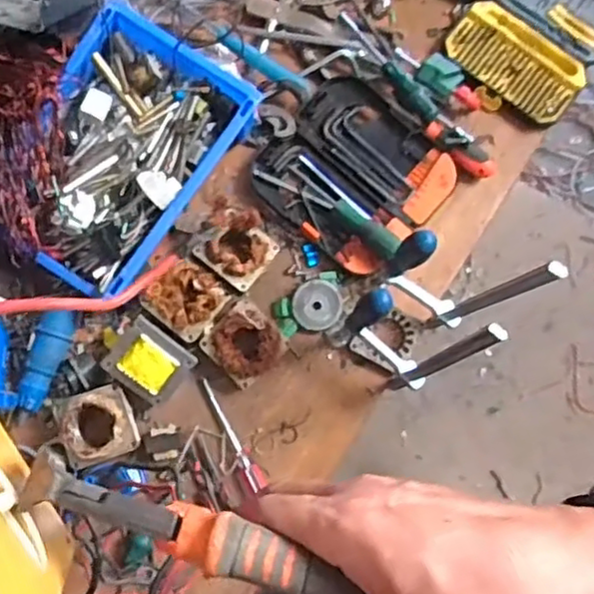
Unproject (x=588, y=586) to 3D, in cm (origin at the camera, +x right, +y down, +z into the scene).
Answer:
(10.6, 10.6, 24.3)

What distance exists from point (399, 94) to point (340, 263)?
0.808ft

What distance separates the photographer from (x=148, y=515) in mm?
258

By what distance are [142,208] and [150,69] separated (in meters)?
0.170

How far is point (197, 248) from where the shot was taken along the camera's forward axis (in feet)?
2.651

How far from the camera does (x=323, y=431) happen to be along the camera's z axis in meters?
0.813

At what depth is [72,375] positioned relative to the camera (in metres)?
0.757

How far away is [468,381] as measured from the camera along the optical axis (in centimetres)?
158.1

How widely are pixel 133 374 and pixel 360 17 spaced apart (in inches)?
22.70

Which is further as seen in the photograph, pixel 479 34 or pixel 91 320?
pixel 479 34

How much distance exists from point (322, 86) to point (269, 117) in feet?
0.298

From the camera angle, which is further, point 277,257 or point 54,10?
point 277,257

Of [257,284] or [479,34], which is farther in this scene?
[479,34]

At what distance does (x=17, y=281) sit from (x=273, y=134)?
0.372 meters

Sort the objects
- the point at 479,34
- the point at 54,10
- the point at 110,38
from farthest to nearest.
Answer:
the point at 479,34 → the point at 110,38 → the point at 54,10

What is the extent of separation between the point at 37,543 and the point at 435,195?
715 millimetres

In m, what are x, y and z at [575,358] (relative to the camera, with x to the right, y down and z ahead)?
(0.669, 0.154, 1.635)

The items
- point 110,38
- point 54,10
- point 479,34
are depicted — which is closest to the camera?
point 54,10

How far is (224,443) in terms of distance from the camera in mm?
799

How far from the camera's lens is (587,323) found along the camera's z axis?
1668mm

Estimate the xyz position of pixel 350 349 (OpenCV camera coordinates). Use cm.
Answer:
(6.5, 6.8, 83.0)

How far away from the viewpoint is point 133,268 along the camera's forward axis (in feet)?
2.480

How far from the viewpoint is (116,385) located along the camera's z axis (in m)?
0.771
